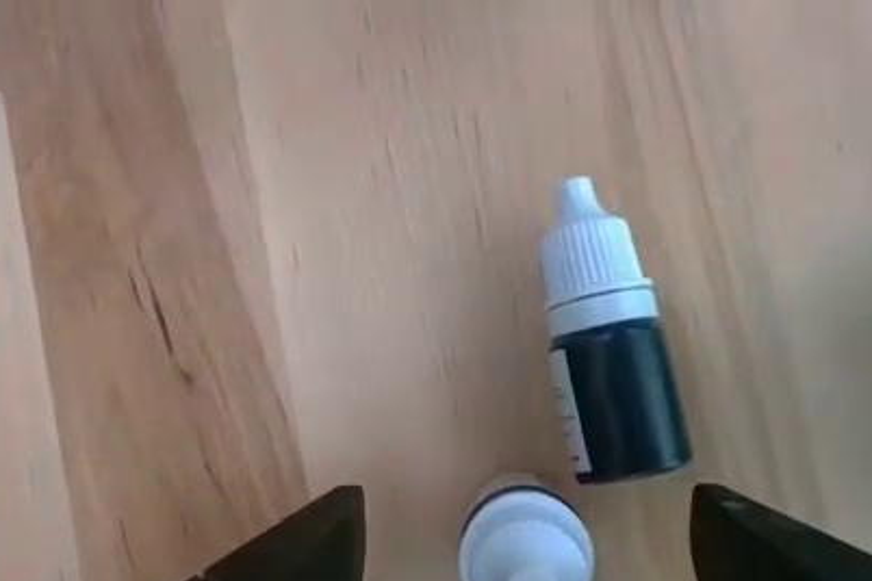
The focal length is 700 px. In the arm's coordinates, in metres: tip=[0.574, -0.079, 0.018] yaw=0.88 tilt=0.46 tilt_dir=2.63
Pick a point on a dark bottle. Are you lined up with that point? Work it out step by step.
Dark bottle: at (617, 371)
Where the gripper would land: (532, 511)
Gap right in the picture ≈ 0.013 m
Gap up in the picture ≈ 0.021 m
Picture right, in the arm's axes = (cos(yaw), sin(yaw)) = (cos(0.88), sin(0.88)) = (0.637, 0.771)
Picture up, in the arm's axes = (-sin(yaw), cos(yaw)) = (-0.771, 0.637)
Move = gap right × picture right + gap up × picture up = 0.013 × (0.637, 0.771) + 0.021 × (-0.771, 0.637) = (-0.008, 0.023) m
Target = tip + move = (0.574, -0.079) + (-0.008, 0.023) = (0.566, -0.056) m
Length of the move = √((-0.008)² + 0.023²) = 0.024 m
Lined up (within 0.02 m)? 0.024 ≥ 0.02, so no
